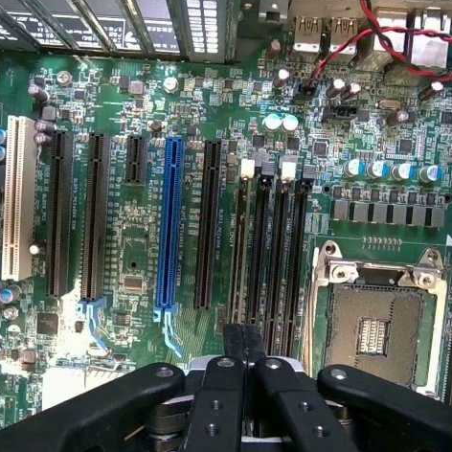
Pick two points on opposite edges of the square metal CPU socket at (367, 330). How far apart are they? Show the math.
Real size ≈ 5.1 cm
Edges: (330, 325), (420, 338)
Size in the image = sqrt((420 - 330)^2 + (338 - 325)^2) = 91 px
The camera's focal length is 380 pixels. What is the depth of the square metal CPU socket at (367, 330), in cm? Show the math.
Distance from the camera = focal length * real size / size in the image = 380 * 5.1 / 91 = 21.3 cm
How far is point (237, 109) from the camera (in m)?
0.202
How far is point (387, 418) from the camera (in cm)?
8.9
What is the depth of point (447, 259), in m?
0.204
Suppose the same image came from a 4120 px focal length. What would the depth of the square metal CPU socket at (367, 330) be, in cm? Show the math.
Distance from the camera = focal length * real size / size in the image = 4120 * 5.1 / 91 = 230.9 cm
